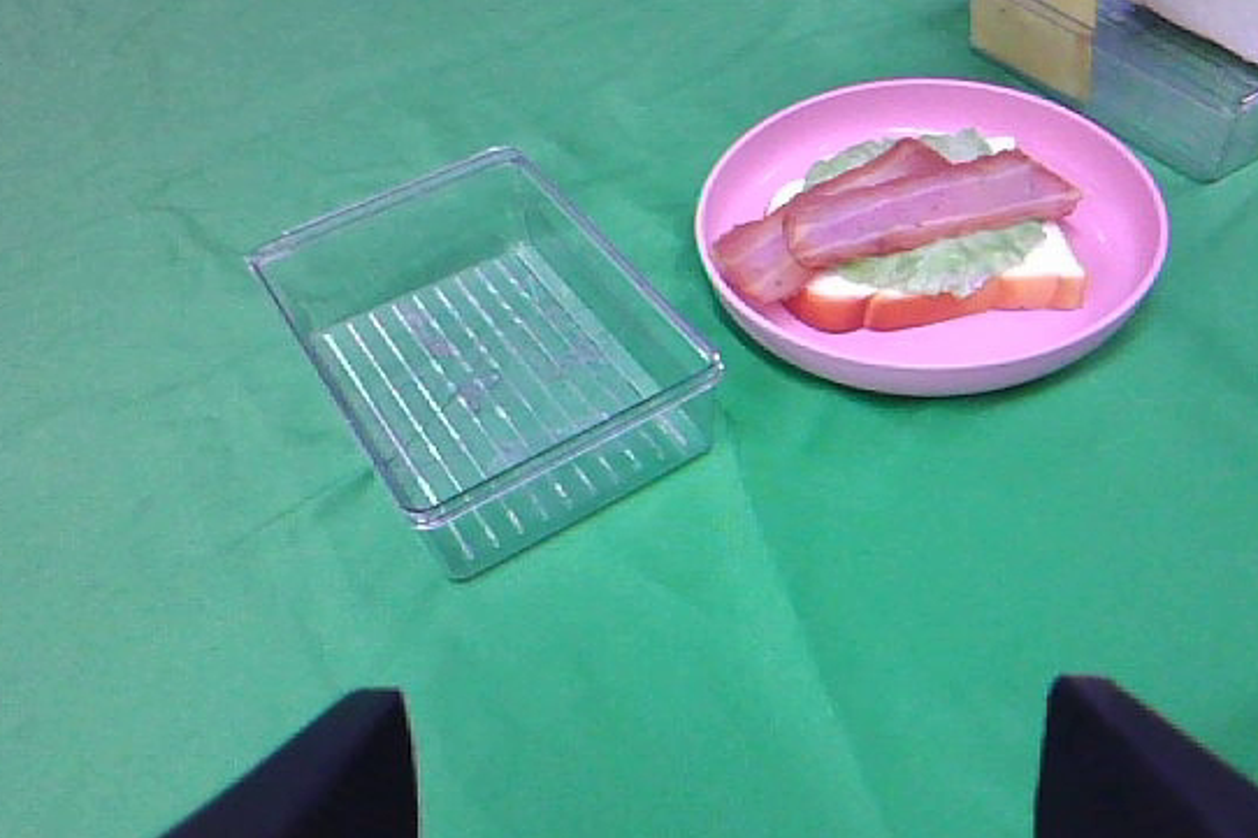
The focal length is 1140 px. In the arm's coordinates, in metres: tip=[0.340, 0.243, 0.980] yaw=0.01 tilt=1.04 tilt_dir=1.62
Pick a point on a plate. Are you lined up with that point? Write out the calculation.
Plate: at (982, 351)
Where the gripper would land if lowered straight down: below the image
Offset right in the image ≈ 0.102 m
Offset up in the image ≈ 0.301 m
Image right, in the arm's axes = (cos(yaw), sin(yaw)) = (cos(0.01), sin(0.01)) = (1.000, 0.010)
Image up, in the arm's axes = (-sin(yaw), cos(yaw)) = (-0.010, 1.000)
Move = offset right × image right + offset up × image up = 0.102 × (1.000, 0.010) + 0.301 × (-0.010, 1.000) = (0.099, 0.302) m
New position = tip + move = (0.340, 0.243) + (0.099, 0.302) = (0.439, 0.545) m
Distance to move = √(0.099² + 0.302²) = 0.318 m
Lined up (within 0.02 m)? 0.318 ≥ 0.02, so no
